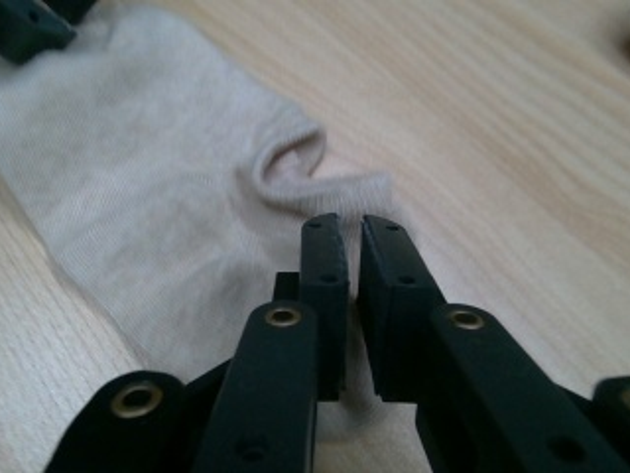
The camera sees the surface at <353, 211> at a depth of 4.2 inches.
In this image, the depth of the surface at <556, 52> is roughly 6.7 inches.
Comparing the surface at <60, 261> and the surface at <402, 162>, the smaller distance from the camera belongs to the surface at <60, 261>.
The surface at <278, 66> sits 6.1 inches from the camera.
The distance from the camera to the surface at <615, 142> is 5.9 inches.
From the viewpoint of this photo, the surface at <566, 105> is 6.2 inches away.
The distance of the surface at <60, 261> from the surface at <402, 162> is about 4.0 inches.
